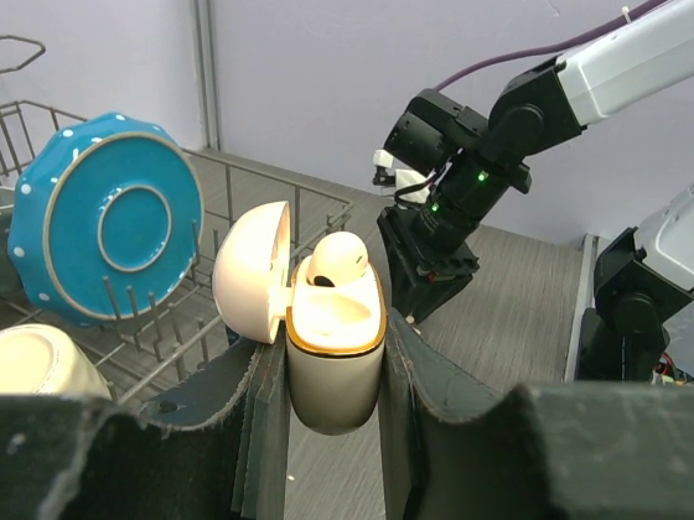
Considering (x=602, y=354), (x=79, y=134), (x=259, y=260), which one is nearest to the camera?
(x=259, y=260)

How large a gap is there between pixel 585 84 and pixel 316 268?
1.081 ft

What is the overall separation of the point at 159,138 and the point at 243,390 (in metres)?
0.40

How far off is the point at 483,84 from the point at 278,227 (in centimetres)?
68.8

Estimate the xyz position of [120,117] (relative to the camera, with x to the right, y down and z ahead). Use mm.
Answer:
(-192, -122, 410)

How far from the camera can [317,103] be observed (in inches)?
33.56

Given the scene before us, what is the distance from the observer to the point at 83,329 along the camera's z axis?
48.5 cm

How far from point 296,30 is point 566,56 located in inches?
21.84

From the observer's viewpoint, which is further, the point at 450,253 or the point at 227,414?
the point at 450,253

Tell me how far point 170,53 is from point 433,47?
0.45m

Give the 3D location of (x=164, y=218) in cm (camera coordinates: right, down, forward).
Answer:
(-17.3, -3.9, 45.8)

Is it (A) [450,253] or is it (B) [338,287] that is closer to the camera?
(B) [338,287]

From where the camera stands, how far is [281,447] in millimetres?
107

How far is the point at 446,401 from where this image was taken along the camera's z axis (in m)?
0.07

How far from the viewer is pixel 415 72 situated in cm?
75.1

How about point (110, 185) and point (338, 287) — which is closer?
point (338, 287)

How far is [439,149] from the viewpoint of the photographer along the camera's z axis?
0.44 metres

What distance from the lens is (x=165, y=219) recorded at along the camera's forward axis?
1.509ft

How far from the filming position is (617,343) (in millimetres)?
466

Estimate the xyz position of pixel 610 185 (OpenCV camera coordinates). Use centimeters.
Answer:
(38.6, -11.0, 70.9)

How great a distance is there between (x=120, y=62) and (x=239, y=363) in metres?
0.81

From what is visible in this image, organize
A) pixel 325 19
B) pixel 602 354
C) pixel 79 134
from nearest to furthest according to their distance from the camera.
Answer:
pixel 79 134 < pixel 602 354 < pixel 325 19

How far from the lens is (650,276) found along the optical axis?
0.42 meters
